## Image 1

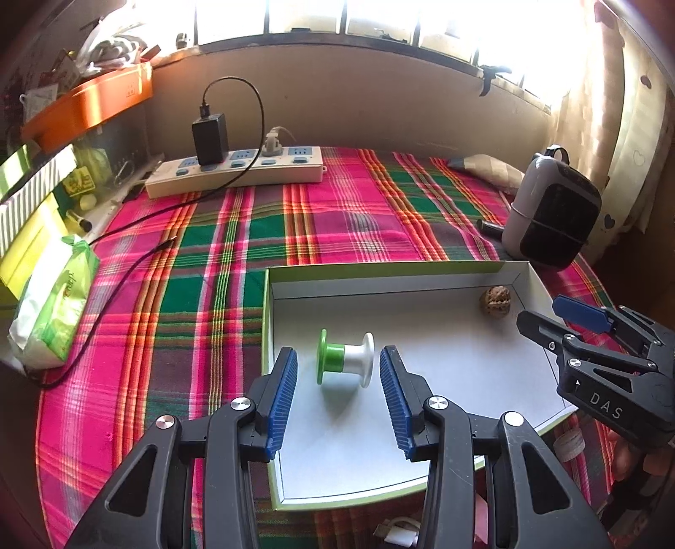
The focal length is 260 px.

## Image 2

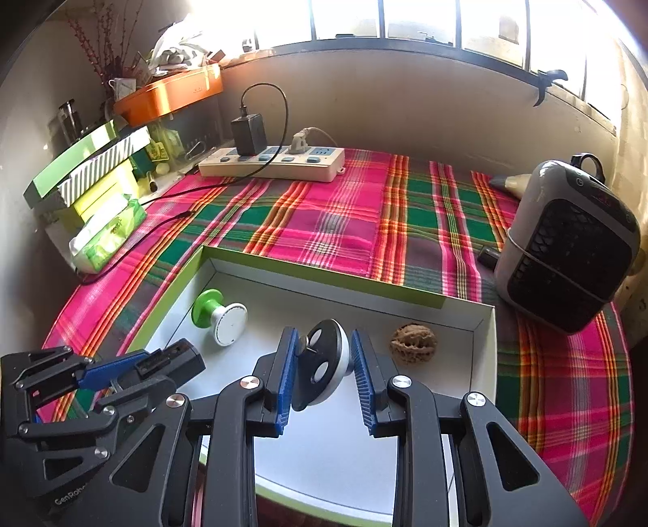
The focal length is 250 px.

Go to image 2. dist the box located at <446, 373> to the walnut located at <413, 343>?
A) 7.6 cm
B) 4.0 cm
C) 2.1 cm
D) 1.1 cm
B) 4.0 cm
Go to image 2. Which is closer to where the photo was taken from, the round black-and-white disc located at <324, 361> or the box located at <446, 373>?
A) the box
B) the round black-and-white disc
B) the round black-and-white disc
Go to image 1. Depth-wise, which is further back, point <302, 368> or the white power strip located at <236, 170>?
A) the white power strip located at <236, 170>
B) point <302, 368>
A) the white power strip located at <236, 170>
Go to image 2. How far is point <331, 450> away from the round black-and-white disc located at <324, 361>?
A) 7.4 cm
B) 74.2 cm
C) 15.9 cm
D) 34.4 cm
A) 7.4 cm
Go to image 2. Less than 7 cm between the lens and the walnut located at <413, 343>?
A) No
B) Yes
A) No
